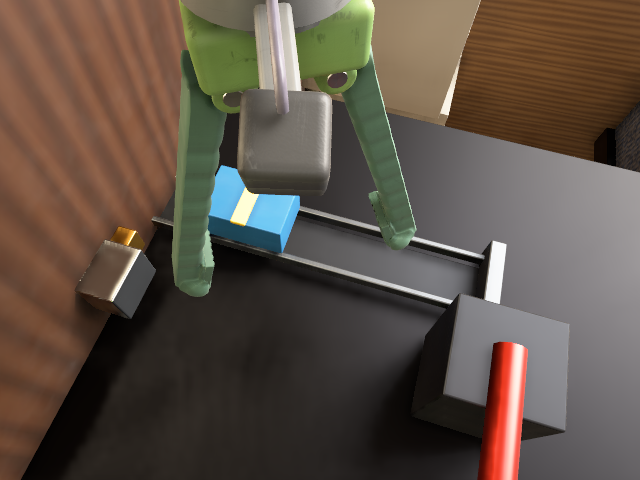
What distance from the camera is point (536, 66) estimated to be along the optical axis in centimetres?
106.9

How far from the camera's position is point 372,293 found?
0.498 m

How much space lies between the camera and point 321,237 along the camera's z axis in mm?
520

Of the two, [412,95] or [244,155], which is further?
[412,95]

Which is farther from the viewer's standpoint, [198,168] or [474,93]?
[474,93]

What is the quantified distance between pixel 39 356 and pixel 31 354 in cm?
1.1

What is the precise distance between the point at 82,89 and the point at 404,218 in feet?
0.875

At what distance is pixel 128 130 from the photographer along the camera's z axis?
42.2cm

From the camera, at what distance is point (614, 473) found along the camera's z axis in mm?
419

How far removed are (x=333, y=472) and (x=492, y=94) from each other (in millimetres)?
1054

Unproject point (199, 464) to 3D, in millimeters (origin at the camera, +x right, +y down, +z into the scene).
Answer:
(-111, 206, 414)

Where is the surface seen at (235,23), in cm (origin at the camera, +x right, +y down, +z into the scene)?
(-2.8, -7.1, 14.7)

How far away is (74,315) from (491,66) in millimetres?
1064

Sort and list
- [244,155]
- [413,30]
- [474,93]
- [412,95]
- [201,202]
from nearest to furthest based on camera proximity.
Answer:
[244,155], [201,202], [413,30], [412,95], [474,93]

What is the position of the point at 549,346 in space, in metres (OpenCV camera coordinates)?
(0.179, 0.083, 0.352)

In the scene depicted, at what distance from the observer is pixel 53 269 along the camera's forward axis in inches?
14.67

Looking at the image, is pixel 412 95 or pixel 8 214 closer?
pixel 8 214

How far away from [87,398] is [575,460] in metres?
0.469

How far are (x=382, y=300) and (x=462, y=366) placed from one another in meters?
0.159

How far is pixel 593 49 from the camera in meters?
0.996

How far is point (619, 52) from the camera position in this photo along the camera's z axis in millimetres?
985

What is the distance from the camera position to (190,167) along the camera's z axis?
22.6 centimetres

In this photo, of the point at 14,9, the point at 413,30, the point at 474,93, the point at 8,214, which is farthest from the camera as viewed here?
the point at 474,93
